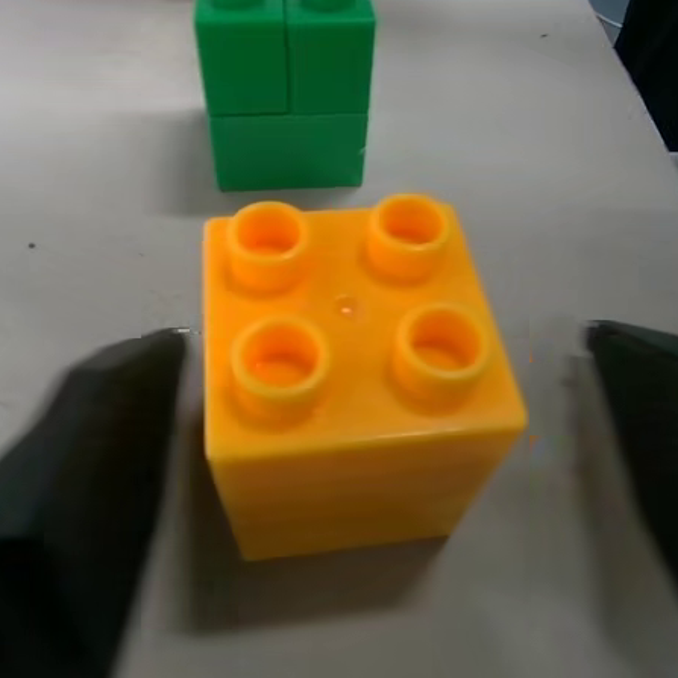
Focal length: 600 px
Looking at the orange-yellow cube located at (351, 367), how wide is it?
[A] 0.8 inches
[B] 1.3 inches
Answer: [B]
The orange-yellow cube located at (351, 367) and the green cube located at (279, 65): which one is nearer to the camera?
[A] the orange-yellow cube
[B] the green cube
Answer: [A]
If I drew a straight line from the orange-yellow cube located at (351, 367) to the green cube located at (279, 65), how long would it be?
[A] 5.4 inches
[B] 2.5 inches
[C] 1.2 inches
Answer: [B]
